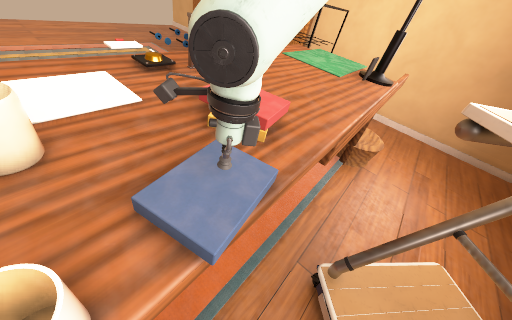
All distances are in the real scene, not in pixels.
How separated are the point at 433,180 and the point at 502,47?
1.39m

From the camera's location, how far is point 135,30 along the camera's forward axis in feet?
12.28

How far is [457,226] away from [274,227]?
782mm

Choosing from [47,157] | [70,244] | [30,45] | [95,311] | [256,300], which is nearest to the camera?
[95,311]

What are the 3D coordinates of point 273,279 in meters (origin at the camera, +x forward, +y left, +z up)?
(1.032, -0.085, -0.583)

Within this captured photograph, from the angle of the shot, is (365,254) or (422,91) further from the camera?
(422,91)

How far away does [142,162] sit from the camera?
1.401 ft

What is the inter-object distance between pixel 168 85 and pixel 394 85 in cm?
155.3

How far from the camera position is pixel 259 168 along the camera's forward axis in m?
0.43

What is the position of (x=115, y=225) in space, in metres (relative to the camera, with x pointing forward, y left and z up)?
(0.320, 0.213, -0.099)

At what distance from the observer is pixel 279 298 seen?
974mm

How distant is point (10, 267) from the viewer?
0.18 meters

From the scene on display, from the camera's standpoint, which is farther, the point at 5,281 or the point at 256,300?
the point at 256,300

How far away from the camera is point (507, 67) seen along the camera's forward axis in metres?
2.00

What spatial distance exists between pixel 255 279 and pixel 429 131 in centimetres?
277.8

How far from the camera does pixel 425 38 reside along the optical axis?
227.1cm

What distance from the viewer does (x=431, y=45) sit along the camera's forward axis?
7.427 ft

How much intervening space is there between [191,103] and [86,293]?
1.701 feet

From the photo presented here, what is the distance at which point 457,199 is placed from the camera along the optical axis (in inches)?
73.10

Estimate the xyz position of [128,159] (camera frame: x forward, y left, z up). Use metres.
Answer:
(0.425, 0.256, 0.001)

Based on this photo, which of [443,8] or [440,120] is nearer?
[443,8]

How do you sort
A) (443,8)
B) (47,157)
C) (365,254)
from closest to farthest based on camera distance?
(47,157) < (365,254) < (443,8)

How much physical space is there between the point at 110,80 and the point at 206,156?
462 millimetres
